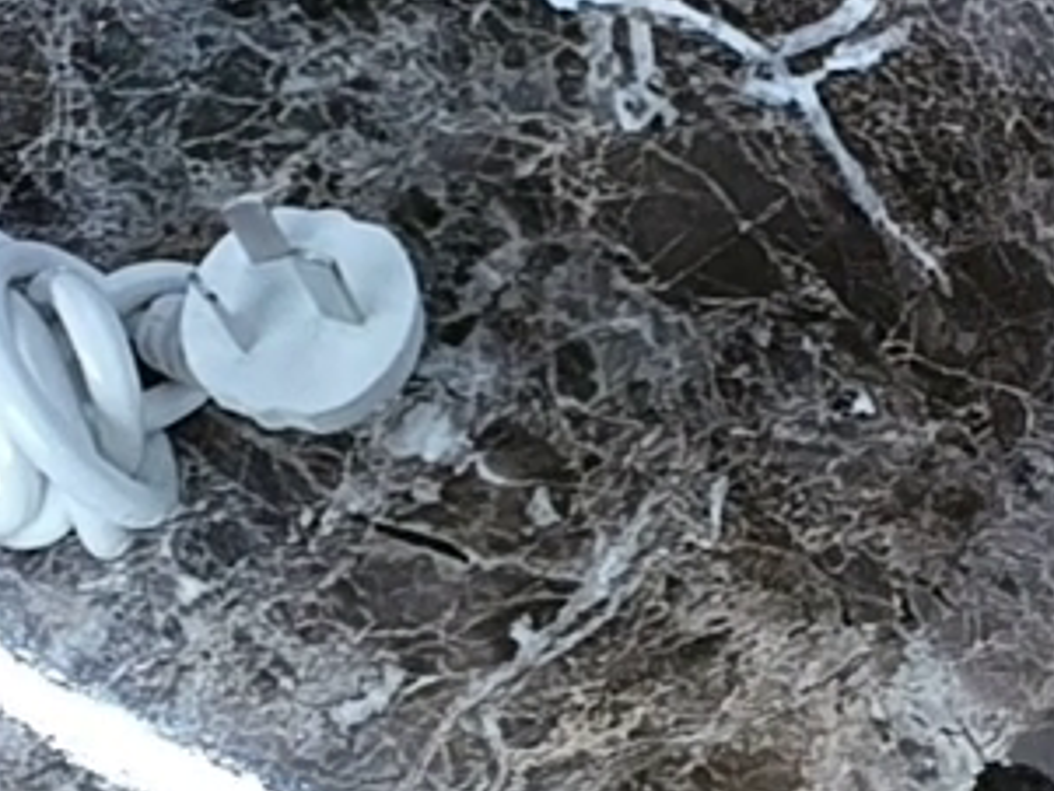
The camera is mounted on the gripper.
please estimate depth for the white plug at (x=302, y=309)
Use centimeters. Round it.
~17cm
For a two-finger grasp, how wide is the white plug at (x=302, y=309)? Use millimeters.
~35mm
